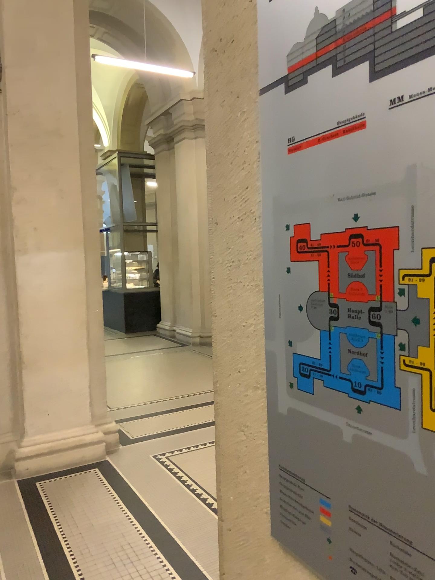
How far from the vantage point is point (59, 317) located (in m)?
3.94

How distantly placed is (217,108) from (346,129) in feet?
1.15

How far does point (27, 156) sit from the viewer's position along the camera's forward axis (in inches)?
148

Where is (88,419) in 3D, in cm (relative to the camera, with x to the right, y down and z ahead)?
(-108, 114, 408)

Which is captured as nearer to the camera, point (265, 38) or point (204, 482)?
point (265, 38)

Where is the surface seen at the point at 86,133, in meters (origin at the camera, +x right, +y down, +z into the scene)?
(-1.10, -1.26, 4.06)

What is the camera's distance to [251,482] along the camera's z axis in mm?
872

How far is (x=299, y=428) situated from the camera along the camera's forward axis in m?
0.73

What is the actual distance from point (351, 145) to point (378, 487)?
424 millimetres

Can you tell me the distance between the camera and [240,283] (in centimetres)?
87

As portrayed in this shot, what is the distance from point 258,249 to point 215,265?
15 centimetres

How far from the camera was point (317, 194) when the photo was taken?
0.66 m

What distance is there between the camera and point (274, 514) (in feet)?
2.66

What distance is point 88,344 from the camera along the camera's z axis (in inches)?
164

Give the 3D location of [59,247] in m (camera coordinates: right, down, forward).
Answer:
(-1.28, -0.30, 3.92)

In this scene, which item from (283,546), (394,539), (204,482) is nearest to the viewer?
(394,539)

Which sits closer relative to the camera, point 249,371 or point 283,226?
point 283,226

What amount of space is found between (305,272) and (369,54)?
286 mm

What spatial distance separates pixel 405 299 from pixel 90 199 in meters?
3.95

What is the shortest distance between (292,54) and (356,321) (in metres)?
0.39

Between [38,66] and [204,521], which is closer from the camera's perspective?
[204,521]

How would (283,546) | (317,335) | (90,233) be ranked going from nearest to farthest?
(317,335) < (283,546) < (90,233)

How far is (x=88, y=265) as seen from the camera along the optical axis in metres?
4.19
